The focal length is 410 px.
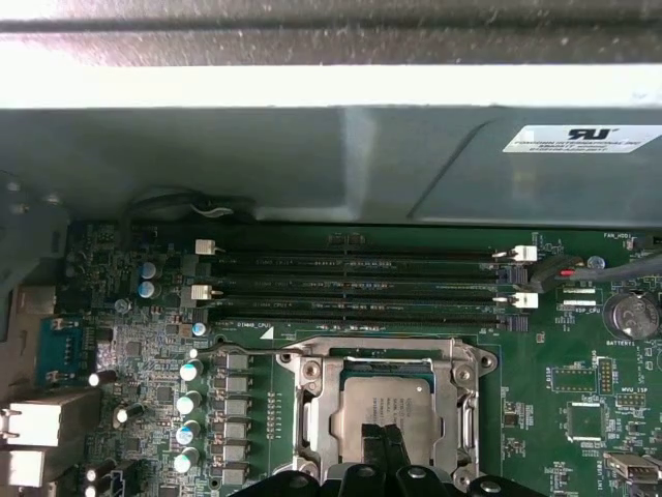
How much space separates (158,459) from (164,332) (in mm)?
59

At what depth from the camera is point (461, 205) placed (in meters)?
0.162

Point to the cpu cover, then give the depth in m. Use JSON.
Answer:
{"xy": [460, 415], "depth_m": 0.183}

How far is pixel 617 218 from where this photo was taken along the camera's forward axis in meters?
0.179

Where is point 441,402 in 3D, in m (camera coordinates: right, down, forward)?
(0.049, 0.066, 0.182)

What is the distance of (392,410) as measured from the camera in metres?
0.182

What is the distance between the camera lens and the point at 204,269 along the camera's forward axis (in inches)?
7.14

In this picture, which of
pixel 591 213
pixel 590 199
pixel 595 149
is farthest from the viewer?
pixel 591 213

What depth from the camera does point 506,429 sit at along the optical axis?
187 mm

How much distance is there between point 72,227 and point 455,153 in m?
0.192

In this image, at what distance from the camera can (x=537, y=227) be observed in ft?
0.633

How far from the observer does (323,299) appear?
0.195 meters

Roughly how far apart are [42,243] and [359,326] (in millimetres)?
136

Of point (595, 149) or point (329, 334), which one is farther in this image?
point (329, 334)

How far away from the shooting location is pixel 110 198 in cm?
16.9

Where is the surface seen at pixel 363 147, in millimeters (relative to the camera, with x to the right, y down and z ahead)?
(8, -28, 107)

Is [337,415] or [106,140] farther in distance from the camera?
[337,415]

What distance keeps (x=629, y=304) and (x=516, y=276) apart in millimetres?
58
